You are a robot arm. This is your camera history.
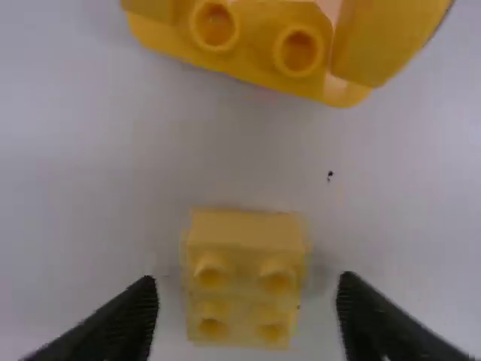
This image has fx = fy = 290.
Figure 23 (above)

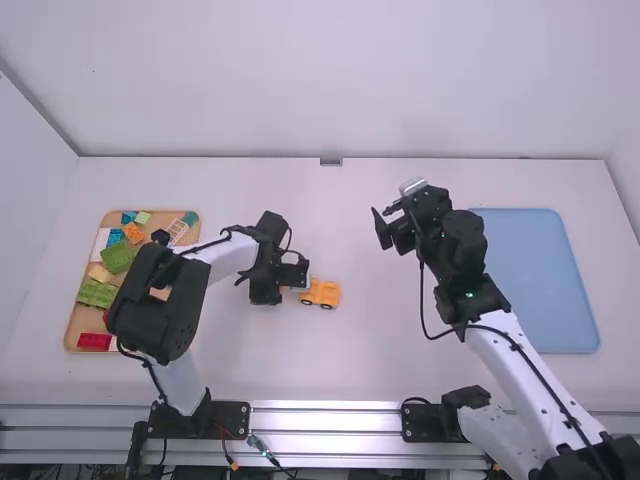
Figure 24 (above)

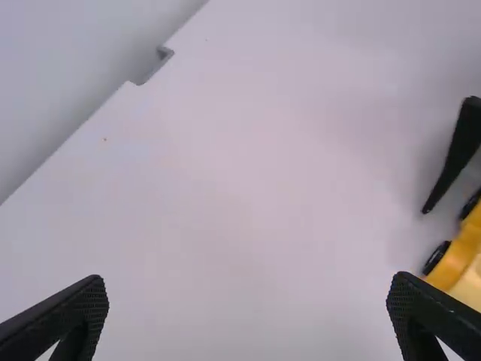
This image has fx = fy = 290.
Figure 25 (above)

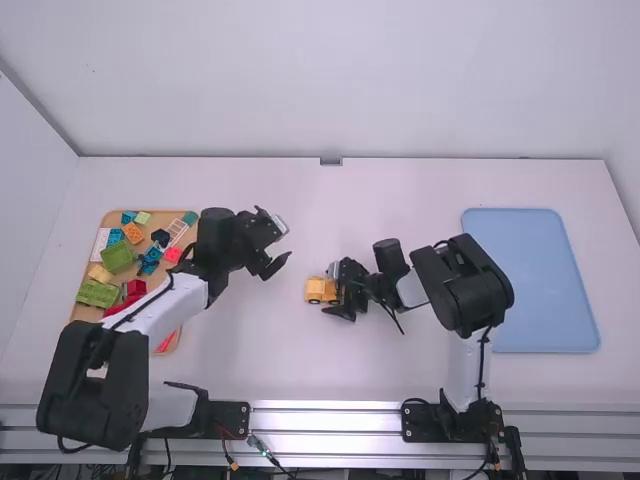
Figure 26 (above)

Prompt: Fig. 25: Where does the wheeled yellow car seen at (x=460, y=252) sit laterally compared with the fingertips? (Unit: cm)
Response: For the wheeled yellow car seen at (x=460, y=252): 12.6 centimeters right.

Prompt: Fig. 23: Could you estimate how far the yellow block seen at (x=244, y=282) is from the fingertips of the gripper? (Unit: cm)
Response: About 1.9 centimeters from the yellow block seen at (x=244, y=282).

